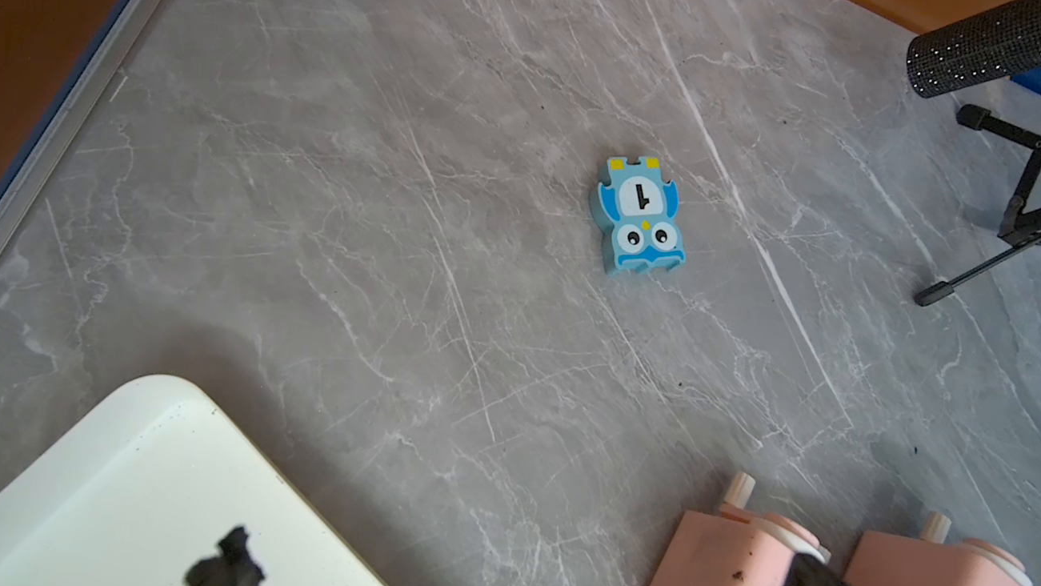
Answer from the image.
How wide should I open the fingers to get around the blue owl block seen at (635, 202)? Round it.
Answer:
2 inches.
